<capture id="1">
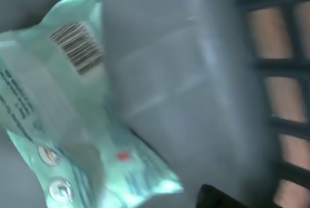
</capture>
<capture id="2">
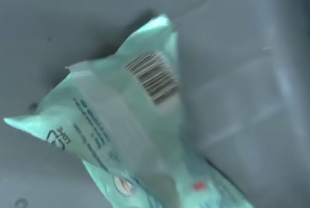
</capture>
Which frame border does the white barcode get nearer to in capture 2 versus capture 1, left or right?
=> right
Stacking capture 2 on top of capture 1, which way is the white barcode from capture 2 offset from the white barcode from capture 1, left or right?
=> right
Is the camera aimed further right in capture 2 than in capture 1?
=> no
